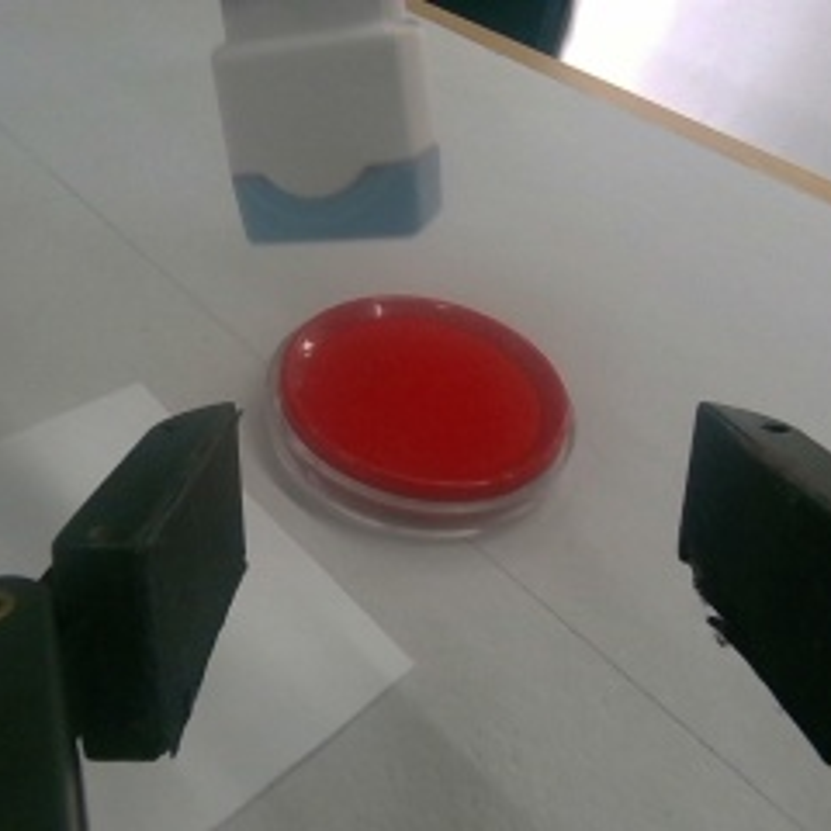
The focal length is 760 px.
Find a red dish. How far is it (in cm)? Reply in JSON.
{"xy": [420, 403], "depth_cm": 19.1}
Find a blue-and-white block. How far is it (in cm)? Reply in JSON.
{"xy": [330, 133], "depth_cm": 7.9}
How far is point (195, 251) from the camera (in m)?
0.248
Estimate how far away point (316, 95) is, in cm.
7.7
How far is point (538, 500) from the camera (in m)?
0.188
